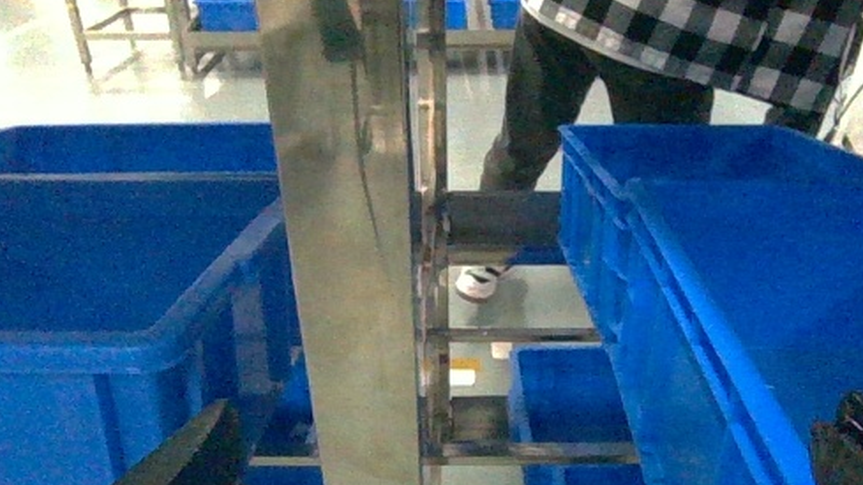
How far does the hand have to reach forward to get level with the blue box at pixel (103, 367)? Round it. approximately 0.19 metres
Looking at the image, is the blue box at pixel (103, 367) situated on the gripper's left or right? left
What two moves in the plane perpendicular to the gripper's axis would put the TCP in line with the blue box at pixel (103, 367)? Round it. left 0.19 metres, down 0.15 metres
